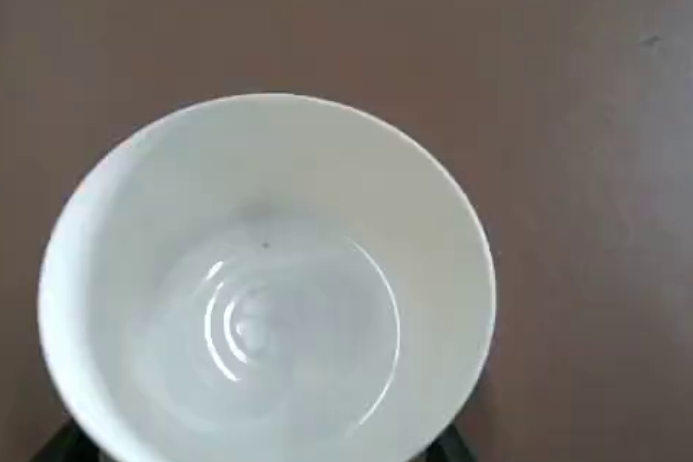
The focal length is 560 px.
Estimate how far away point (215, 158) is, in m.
0.180
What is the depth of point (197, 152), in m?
0.176
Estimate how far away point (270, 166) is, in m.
0.186
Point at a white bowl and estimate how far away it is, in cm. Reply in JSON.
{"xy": [269, 279], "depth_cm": 19.0}
